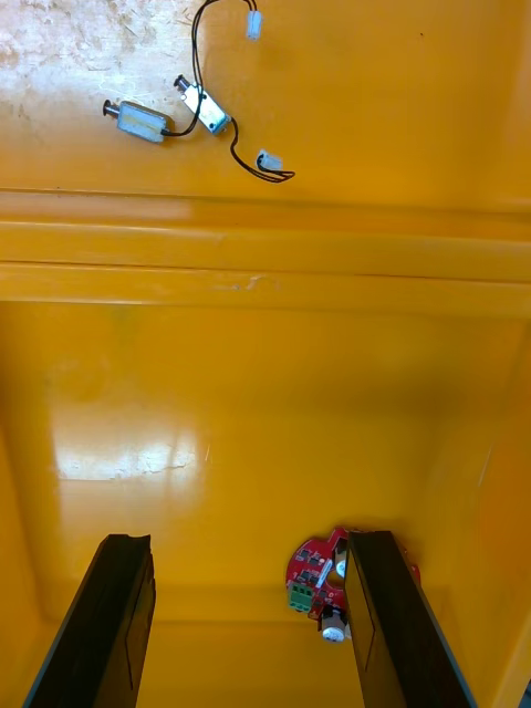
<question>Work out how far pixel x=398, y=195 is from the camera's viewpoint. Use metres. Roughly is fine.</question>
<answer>0.21</answer>
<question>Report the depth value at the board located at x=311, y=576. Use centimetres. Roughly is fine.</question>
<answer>30</answer>
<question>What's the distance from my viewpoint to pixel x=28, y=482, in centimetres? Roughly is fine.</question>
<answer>28</answer>
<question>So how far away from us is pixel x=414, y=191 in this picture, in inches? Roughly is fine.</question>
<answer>8</answer>
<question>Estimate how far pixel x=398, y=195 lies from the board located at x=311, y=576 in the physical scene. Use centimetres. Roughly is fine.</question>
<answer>25</answer>
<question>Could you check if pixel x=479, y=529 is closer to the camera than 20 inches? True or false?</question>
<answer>true</answer>
